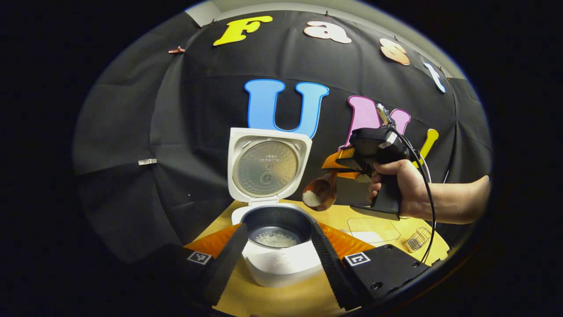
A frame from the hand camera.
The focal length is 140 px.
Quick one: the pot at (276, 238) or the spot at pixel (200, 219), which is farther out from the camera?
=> The spot at pixel (200, 219).
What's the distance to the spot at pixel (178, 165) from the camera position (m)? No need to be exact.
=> 0.59 m.
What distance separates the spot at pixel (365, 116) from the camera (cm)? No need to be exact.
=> 49 cm.
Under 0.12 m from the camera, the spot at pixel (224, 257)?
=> Yes.
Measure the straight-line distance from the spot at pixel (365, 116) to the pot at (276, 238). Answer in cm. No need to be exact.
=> 63 cm.
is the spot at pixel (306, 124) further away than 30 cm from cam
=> Yes.
